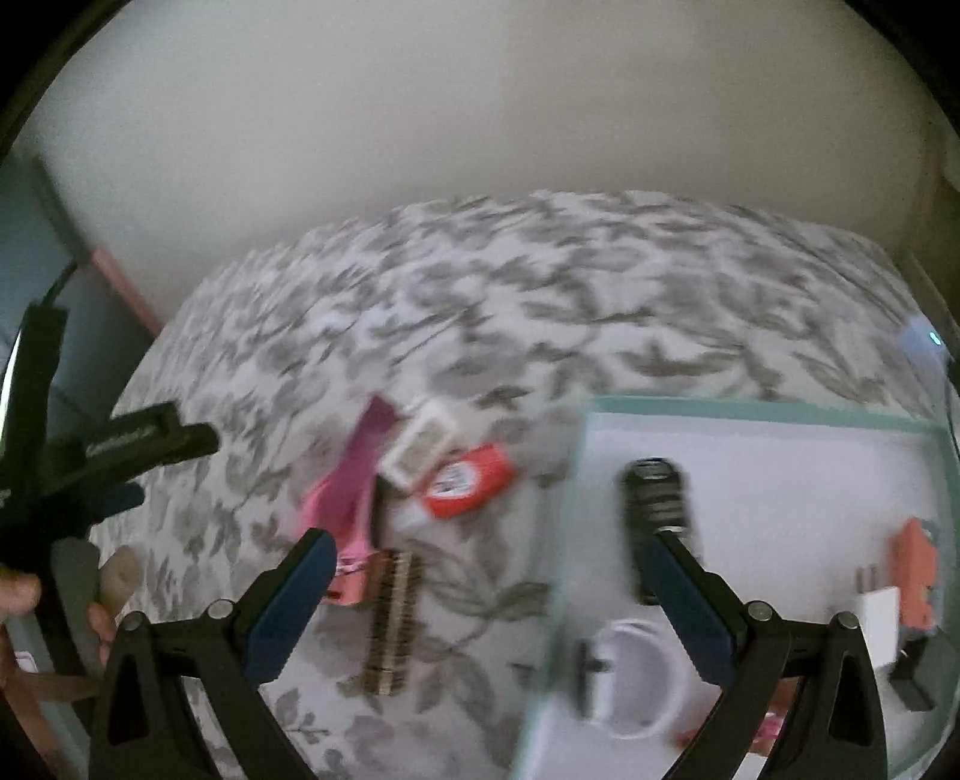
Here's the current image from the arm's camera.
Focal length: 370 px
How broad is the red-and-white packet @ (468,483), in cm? 2.7 centimetres.
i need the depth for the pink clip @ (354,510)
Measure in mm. 184 millimetres.
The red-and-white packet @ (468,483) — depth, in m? 0.192 metres.
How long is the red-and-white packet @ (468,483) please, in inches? 2.8 inches.
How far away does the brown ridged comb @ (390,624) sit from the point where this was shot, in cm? 15.9 centimetres.
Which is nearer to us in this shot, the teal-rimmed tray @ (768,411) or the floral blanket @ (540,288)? The teal-rimmed tray.
